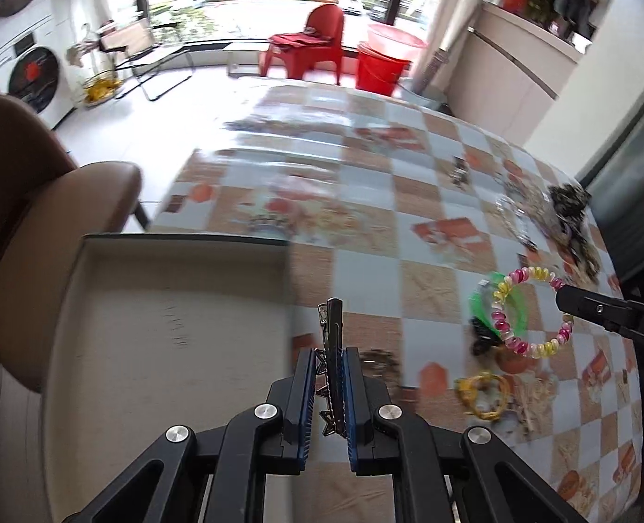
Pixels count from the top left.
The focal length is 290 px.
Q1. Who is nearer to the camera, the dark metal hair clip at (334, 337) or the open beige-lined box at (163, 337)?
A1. The dark metal hair clip

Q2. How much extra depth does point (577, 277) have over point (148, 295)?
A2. 101 millimetres

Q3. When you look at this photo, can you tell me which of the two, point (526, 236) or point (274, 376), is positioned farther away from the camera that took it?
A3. Point (526, 236)

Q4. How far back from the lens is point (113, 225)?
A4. 427 millimetres

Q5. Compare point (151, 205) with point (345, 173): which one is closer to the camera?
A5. Point (345, 173)

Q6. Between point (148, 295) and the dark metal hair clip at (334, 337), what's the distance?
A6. 188 millimetres

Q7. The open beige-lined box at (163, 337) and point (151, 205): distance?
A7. 983 millimetres

